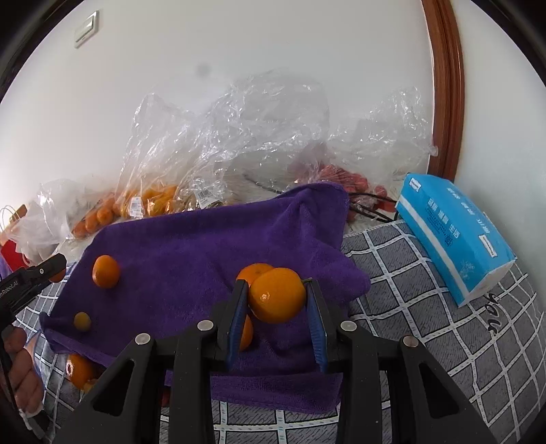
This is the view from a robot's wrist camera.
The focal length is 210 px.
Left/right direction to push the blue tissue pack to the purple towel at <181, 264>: left.
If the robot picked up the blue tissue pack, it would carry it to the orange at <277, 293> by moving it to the left in the frame.
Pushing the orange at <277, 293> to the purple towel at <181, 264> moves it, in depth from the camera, farther
